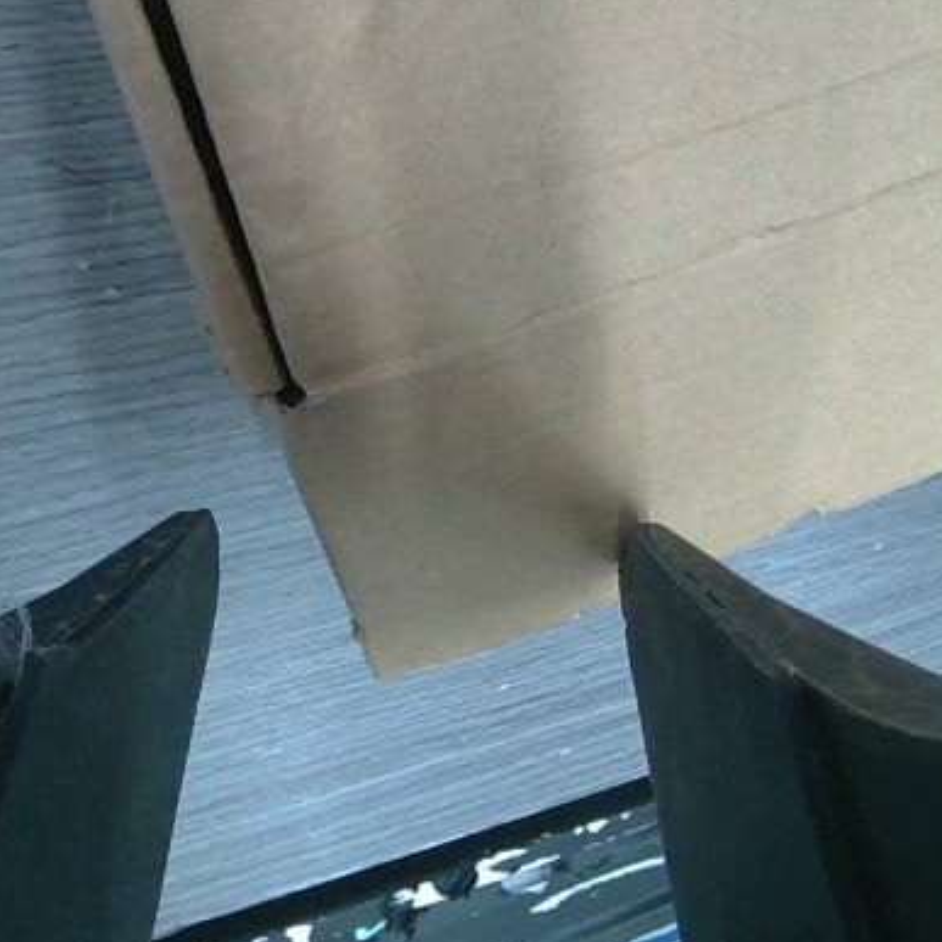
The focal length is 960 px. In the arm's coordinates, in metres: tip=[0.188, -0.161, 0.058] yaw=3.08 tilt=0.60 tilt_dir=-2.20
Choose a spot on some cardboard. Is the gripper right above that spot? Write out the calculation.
Cardboard: at (711, 183)
Where the gripper would land: (410, 526)
Gap right in the picture ≈ 0.036 m
Gap up in the picture ≈ 0.053 m
Picture right, in the arm's axes = (cos(yaw), sin(yaw)) = (cos(3.08), sin(3.08)) = (-0.998, 0.062)
Picture up, in the arm's axes = (-sin(yaw), cos(yaw)) = (-0.062, -0.998)
Move = gap right × picture right + gap up × picture up = 0.036 × (-0.998, 0.062) + 0.053 × (-0.062, -0.998) = (-0.039, -0.051) m
New position = tip + move = (0.188, -0.161) + (-0.039, -0.051) = (0.149, -0.212) m
Length of the move = √((-0.039)² + (-0.051)²) = 0.064 m
Lined up (within 0.02 m)? 0.064 ≥ 0.02, so no
